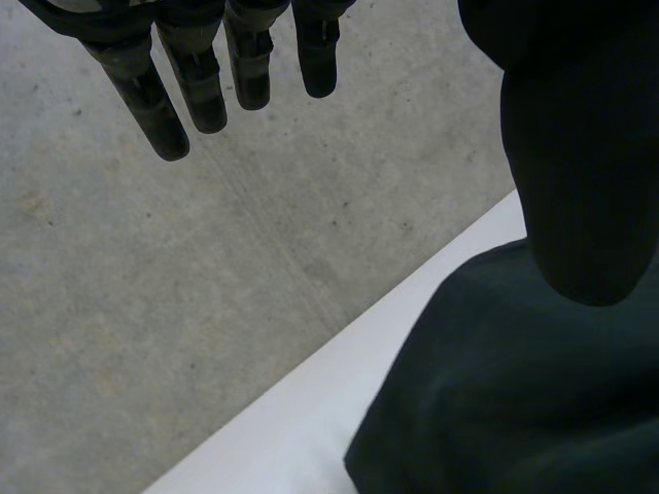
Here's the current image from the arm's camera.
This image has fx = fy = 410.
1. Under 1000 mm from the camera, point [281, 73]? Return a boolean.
true
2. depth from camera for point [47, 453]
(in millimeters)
522 mm, roughly.
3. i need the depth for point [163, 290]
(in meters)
0.584 m from the camera.
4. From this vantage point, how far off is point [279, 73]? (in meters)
It's roughly 0.671 m from the lens.
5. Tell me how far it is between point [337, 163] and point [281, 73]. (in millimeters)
Close to 174 mm.
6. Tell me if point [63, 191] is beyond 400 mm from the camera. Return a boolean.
true
